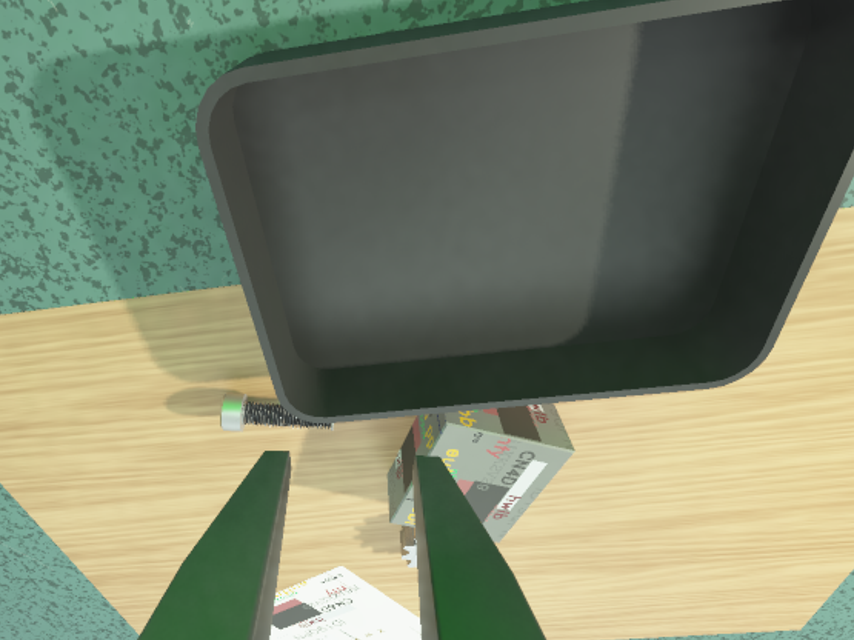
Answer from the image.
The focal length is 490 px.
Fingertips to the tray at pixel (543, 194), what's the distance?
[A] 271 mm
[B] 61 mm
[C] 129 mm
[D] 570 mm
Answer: [C] 129 mm
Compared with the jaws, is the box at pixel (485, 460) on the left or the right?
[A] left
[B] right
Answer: [B] right
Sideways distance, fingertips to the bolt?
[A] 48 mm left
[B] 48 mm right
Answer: [A] 48 mm left
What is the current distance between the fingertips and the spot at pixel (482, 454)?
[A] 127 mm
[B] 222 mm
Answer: [A] 127 mm
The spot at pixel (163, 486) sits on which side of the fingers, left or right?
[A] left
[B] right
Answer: [A] left
